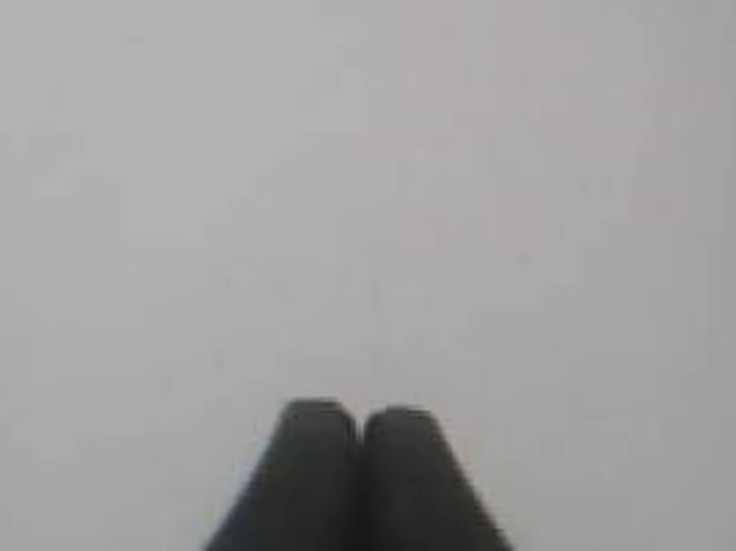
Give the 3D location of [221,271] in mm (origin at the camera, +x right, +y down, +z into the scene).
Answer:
(-41, -1, 386)

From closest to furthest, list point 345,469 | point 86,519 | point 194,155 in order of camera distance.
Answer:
point 345,469 < point 86,519 < point 194,155

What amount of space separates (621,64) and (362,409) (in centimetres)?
38.1

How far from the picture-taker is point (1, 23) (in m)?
0.478

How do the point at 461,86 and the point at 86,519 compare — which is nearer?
the point at 86,519

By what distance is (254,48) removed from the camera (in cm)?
47.1

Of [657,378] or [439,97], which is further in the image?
[439,97]

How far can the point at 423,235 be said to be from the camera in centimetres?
40.0

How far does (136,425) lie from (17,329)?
1.92 inches

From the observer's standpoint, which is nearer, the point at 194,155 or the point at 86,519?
the point at 86,519

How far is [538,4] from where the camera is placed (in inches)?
19.62

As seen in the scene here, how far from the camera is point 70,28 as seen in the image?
1.563 ft

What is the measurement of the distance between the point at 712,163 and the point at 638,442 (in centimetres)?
12.1

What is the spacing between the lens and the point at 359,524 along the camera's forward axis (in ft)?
0.304

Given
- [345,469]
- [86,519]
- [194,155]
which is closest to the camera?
[345,469]

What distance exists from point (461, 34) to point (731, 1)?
0.106 meters

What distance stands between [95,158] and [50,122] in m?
0.025

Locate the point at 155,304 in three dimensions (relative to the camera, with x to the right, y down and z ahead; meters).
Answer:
(-0.058, 0.008, 0.375)

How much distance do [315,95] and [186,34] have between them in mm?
60

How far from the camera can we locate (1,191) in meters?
0.409

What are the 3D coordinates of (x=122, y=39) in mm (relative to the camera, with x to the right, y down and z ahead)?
(-87, -83, 473)

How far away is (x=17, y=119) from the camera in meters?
0.436

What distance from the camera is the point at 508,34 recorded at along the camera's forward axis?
19.03 inches
